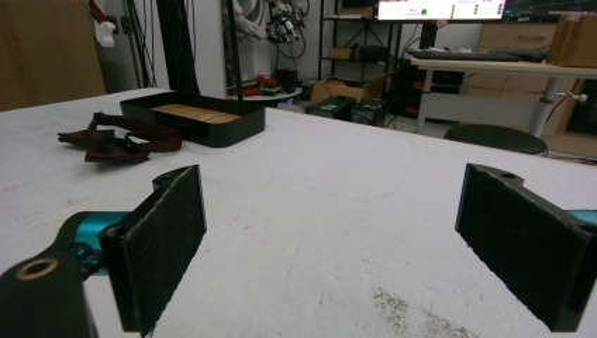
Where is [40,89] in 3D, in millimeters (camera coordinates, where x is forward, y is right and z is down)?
(1353, -1149, -353)

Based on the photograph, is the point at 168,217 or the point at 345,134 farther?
the point at 345,134

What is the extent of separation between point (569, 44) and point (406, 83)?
5.177 feet

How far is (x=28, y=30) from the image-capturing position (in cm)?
128.1

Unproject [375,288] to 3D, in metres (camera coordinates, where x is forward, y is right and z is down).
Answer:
(0.171, 0.043, 0.067)

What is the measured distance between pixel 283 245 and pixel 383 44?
3222 millimetres

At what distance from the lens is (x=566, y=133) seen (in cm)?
205.3

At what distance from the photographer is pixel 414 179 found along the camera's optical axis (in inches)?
11.46

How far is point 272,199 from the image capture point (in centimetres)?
25.6

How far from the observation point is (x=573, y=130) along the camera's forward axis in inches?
80.04

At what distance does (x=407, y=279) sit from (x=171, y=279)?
14.4 cm

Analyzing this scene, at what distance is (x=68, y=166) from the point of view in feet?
1.001

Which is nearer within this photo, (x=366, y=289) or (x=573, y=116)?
(x=366, y=289)

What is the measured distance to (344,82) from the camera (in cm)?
279.9

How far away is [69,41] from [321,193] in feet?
5.619

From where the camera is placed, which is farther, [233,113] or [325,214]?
[233,113]

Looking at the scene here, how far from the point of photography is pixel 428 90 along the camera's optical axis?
5.156ft
